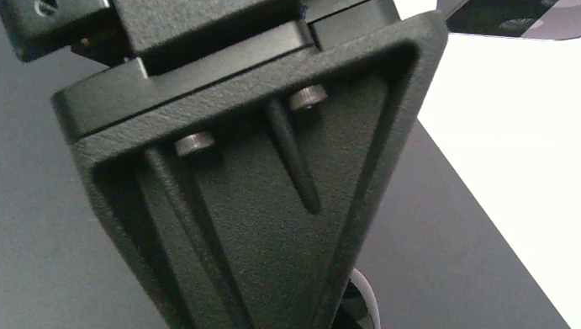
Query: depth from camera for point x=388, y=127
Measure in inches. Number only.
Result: 2.9
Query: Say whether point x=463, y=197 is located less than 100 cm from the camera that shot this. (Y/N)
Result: Y
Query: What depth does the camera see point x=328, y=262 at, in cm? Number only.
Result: 8.4
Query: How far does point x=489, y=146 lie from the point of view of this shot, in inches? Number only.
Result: 24.9
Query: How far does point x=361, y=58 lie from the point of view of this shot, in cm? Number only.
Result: 6.8
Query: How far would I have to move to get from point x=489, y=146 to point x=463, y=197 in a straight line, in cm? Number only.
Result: 10.0
